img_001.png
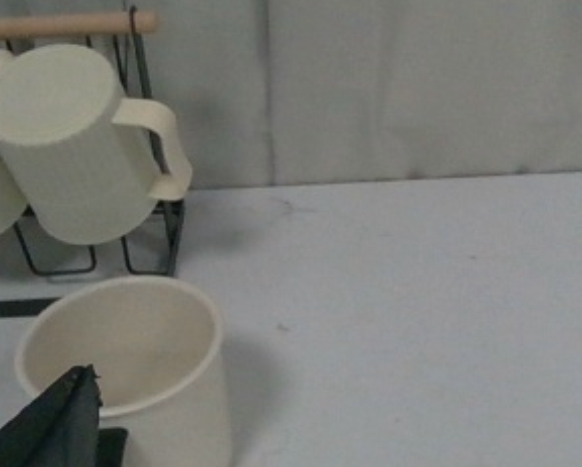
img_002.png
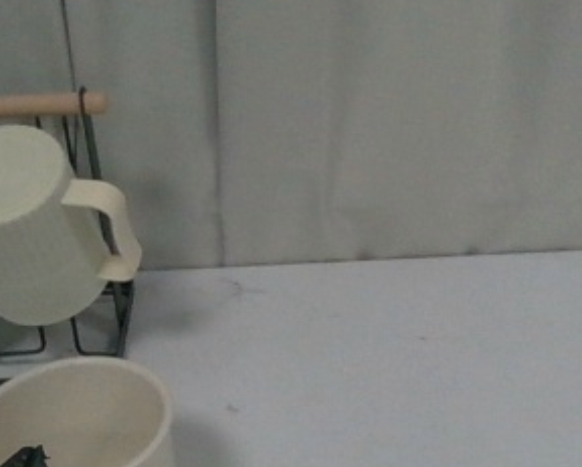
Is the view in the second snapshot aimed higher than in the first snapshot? yes
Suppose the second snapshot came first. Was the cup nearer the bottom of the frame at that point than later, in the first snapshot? yes
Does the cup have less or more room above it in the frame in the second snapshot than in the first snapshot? more
